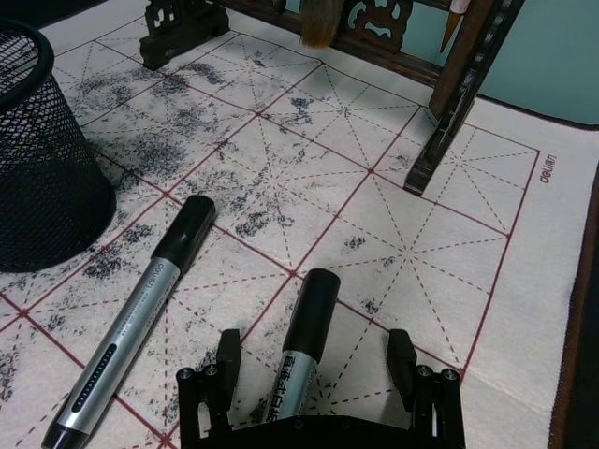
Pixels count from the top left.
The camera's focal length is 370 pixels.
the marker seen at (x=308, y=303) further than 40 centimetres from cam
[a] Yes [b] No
b
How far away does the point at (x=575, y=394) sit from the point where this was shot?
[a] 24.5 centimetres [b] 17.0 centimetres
b
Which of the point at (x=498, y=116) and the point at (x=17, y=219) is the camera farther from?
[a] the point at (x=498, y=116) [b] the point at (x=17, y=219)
a
